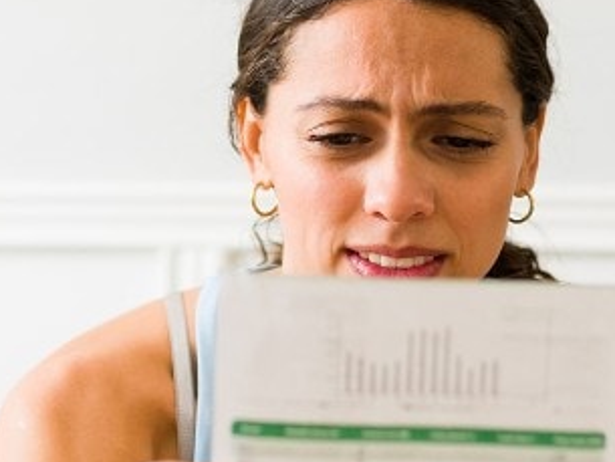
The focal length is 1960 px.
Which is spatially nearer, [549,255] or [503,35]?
[503,35]

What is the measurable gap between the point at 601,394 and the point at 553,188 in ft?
4.73

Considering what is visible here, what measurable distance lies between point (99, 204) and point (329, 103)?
3.89 feet

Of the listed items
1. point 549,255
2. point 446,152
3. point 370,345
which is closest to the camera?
point 370,345

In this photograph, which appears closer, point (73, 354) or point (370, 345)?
point (370, 345)

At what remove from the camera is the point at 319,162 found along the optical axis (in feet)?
4.37

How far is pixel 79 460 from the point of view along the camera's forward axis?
134cm

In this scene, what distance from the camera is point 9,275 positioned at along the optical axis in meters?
2.49

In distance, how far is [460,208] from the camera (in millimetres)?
1319

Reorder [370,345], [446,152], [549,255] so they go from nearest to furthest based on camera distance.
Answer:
[370,345] → [446,152] → [549,255]

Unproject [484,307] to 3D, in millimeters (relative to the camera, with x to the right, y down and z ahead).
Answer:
(91, 39, 1007)

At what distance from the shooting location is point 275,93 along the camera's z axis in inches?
54.9

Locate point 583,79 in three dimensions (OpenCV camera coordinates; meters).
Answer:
(0.35, -0.19, 2.47)

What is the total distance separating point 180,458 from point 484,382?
0.45m

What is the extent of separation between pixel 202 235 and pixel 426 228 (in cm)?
116

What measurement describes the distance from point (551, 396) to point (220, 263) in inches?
58.0

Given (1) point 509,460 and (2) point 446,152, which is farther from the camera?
(2) point 446,152

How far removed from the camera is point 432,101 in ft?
4.32

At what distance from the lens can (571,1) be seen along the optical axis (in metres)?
2.50

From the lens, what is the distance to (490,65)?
1.37m

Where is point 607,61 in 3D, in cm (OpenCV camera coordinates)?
(38, -21, 248)

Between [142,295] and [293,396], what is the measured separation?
146 cm

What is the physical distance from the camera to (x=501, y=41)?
54.5 inches
